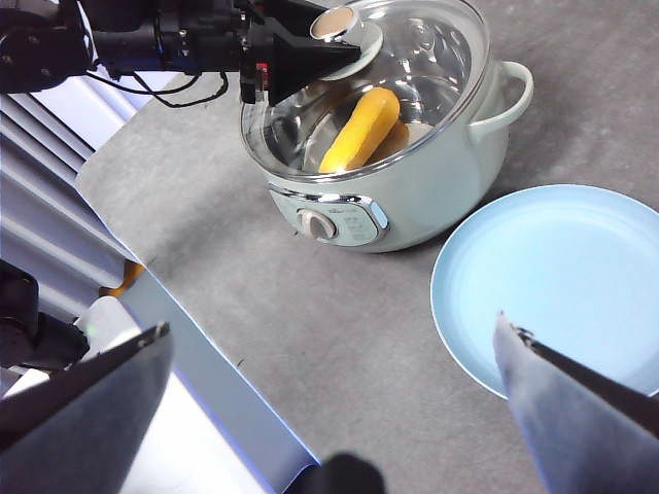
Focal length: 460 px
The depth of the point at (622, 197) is 38.4 cm.
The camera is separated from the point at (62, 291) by 155.4 cm.
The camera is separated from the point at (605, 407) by 8.8 cm.
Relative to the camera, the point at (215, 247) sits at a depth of 57.9 cm.
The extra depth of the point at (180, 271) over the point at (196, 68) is 22.3 cm.
